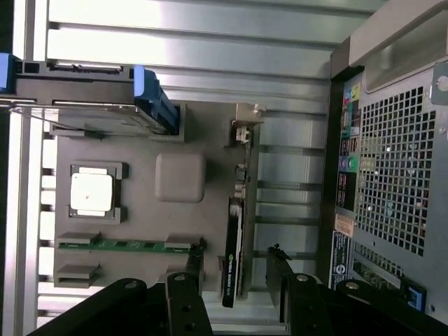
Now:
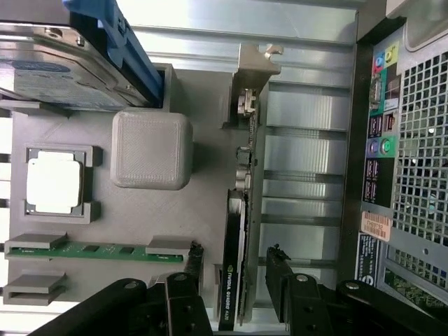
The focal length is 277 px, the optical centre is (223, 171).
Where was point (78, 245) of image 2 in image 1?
[110, 241]
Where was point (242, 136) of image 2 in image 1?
[240, 153]
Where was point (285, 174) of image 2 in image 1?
[275, 184]
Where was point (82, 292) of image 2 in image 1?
[113, 279]
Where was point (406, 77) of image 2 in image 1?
[364, 112]
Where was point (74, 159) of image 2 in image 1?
[107, 174]
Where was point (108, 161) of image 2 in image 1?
[133, 174]
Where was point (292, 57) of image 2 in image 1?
[280, 89]
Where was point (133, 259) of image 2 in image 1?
[154, 251]
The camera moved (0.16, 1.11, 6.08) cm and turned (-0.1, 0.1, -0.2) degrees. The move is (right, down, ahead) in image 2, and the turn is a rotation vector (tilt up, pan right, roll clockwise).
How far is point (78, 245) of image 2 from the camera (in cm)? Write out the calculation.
Match in image 1: (110, 241)
Lens distortion: small
Corrected for the turn = (110, 241) rotated by (0.1, -0.1, 0.2) degrees = (109, 240)
Parallax in x = 109 - 78 = 31 px
Pixels from centre = 109 - 223 = -114 px
Depth = (focal length * move right - pixels from centre * move ahead) / parallax = (277 * 0.16 - (-114) * 6.08) / 31 = (44.32 - (-693.12)) / 31 = 737.44 / 31 = 23.8 cm
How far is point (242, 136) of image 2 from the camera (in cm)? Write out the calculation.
Match in image 1: (240, 153)
Lens distortion: small
Corrected for the turn = (240, 153) rotated by (0.1, -0.1, 0.2) degrees = (240, 153)
Parallax in y = 153 - 136 = 17 px
Pixels from centre = 153 - 171 = -18 px
Depth = (focal length * move down - pixels from centre * move ahead) / parallax = (277 * 1.11 - (-18) * 6.08) / 17 = (307.47 - (-109.44)) / 17 = 416.91 / 17 = 24.5 cm
